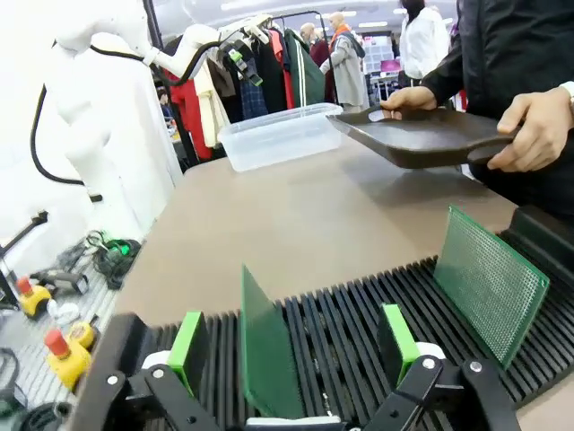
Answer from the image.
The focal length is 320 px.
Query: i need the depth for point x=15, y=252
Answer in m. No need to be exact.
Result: 0.84
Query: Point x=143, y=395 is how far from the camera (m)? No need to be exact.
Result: 0.09
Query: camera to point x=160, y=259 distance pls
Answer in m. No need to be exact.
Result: 0.47
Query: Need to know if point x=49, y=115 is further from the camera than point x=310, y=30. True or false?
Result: false
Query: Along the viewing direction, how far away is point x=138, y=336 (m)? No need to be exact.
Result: 0.28
